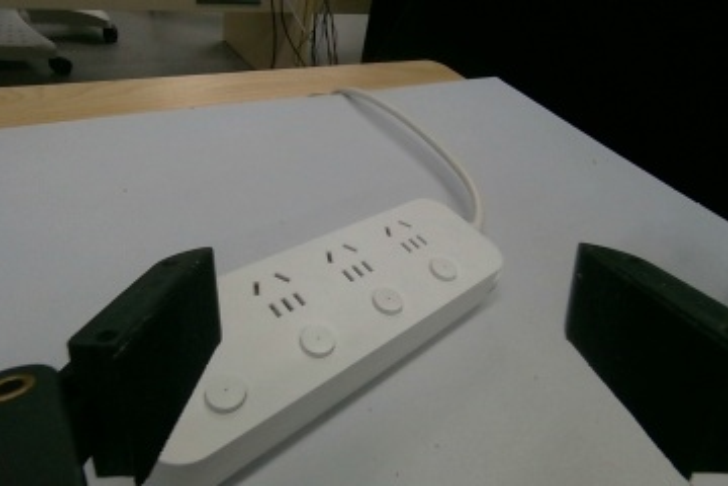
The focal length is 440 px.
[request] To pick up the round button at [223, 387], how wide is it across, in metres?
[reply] Measured across, the round button at [223, 387] comes to 0.014 metres.
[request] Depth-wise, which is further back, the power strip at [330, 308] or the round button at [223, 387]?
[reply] Of the power strip at [330, 308] and the round button at [223, 387], the one sitting further away is the power strip.
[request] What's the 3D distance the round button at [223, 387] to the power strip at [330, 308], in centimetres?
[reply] The segment joining the round button at [223, 387] and the power strip at [330, 308] has a length of 5.8 centimetres.
